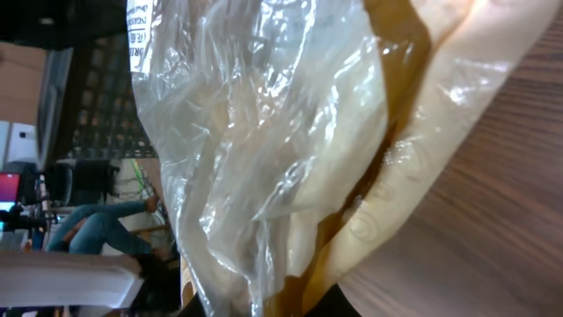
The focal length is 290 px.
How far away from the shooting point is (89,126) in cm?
51.1

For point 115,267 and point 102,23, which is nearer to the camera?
point 102,23

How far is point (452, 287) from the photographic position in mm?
281

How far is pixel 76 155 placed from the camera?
523mm

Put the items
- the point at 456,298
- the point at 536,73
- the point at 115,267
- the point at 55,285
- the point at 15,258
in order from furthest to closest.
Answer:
1. the point at 115,267
2. the point at 55,285
3. the point at 15,258
4. the point at 456,298
5. the point at 536,73

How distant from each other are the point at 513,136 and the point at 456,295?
0.162 metres

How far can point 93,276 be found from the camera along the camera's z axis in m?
0.405

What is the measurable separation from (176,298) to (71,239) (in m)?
1.639

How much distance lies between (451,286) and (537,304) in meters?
0.062

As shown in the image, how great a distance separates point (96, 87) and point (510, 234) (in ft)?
1.978

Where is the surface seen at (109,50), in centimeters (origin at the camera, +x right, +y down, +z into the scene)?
(-28.3, -17.8, 47.3)

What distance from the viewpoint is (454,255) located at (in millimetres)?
283

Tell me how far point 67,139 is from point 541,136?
652 mm

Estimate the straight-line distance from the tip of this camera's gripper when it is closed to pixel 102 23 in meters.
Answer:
0.276

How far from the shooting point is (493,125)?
27.4cm

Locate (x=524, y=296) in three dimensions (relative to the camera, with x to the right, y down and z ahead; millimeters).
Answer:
(211, 119, 244)

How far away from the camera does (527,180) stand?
251 mm

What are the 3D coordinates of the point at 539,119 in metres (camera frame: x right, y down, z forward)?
(0.230, -0.034, 0.250)

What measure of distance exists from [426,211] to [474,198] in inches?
1.87

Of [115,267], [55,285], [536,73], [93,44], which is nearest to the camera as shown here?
[536,73]

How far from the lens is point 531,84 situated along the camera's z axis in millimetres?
257

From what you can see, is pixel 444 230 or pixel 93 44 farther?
pixel 93 44

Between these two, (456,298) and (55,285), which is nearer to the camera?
(456,298)

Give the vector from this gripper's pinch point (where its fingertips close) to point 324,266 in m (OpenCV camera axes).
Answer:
(0.019, 0.012, 0.027)

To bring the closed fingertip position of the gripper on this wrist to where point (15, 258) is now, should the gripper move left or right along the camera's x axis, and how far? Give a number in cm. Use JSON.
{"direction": "left", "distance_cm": 32.2}

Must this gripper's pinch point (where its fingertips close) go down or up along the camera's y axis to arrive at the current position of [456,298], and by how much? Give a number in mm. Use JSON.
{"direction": "down", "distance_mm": 104}

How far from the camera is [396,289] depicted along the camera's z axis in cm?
31.9
